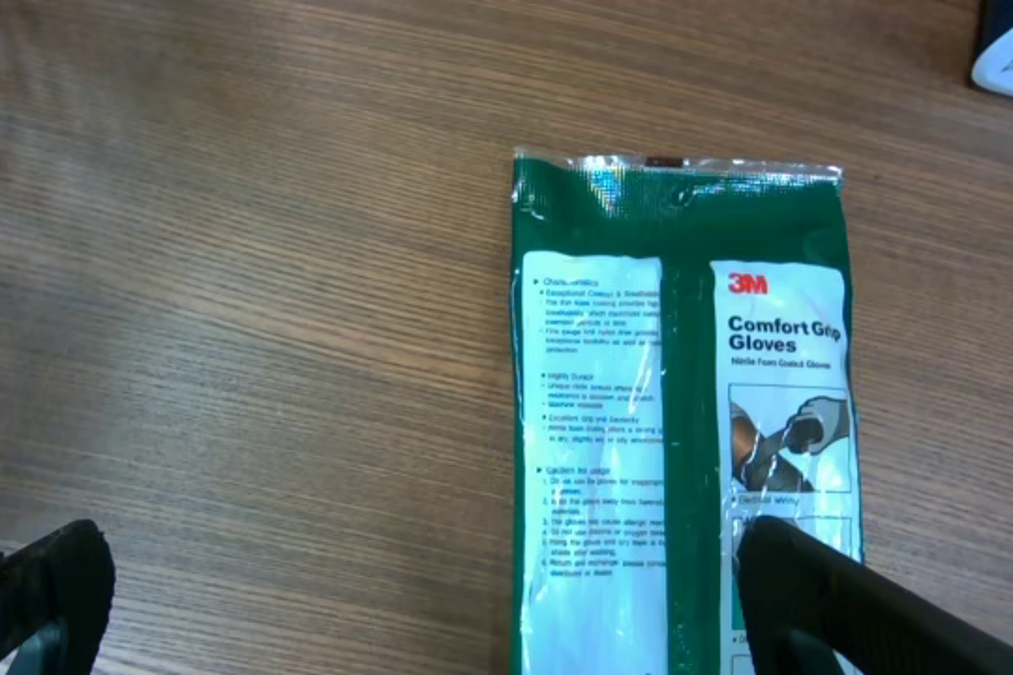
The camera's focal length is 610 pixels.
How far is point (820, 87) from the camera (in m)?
0.256
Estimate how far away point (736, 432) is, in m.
0.223
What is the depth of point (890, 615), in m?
0.067
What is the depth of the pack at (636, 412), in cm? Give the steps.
Physical size ≈ 12.9 cm
Opposite edges: (517, 413), (855, 411)
Size in the image = √((855 − 517)² + (413 − 411)²) = 338 px
Distance from the camera = focal length × physical size / size in the image = 610 × 12.9 / 338 = 23.3 cm
